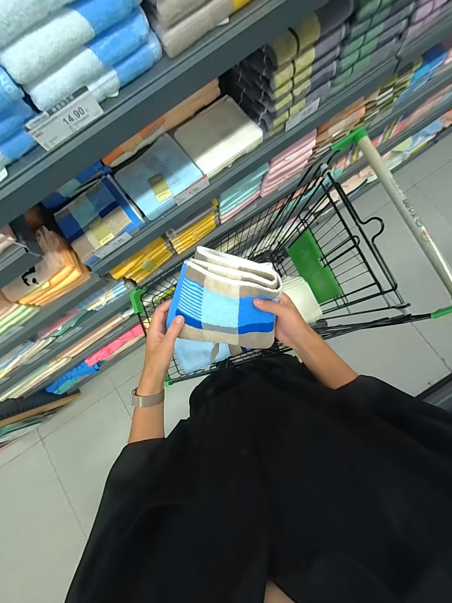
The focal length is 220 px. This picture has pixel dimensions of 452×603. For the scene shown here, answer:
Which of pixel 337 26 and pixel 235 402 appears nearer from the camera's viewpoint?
pixel 235 402

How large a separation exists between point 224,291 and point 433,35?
0.941m

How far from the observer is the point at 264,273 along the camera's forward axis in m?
0.327

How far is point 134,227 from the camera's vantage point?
59.3cm

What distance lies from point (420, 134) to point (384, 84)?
913 millimetres

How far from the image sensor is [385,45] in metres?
0.544

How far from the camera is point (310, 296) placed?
0.892 m

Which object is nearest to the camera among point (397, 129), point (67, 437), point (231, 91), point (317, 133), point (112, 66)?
point (112, 66)

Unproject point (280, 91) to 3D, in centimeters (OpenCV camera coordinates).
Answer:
(11.8, -45.6, 48.8)

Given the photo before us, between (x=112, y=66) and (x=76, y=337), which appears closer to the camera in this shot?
(x=112, y=66)

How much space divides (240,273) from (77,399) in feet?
6.273

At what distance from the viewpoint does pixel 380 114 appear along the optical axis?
2.780 feet

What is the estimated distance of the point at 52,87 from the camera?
0.291 m

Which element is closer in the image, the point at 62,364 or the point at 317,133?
the point at 317,133

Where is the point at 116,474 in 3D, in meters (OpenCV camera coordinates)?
(-0.175, 0.276, 0.360)

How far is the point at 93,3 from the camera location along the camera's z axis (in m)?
0.254

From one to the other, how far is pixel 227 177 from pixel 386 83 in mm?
582

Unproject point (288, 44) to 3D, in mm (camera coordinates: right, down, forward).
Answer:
(117, -486, 424)

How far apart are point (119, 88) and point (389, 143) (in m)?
1.434

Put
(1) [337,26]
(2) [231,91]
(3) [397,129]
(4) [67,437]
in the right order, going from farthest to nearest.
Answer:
1. (4) [67,437]
2. (3) [397,129]
3. (2) [231,91]
4. (1) [337,26]

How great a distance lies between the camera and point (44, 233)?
0.586 metres

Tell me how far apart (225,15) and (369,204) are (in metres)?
1.403

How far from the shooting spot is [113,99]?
33.3 centimetres
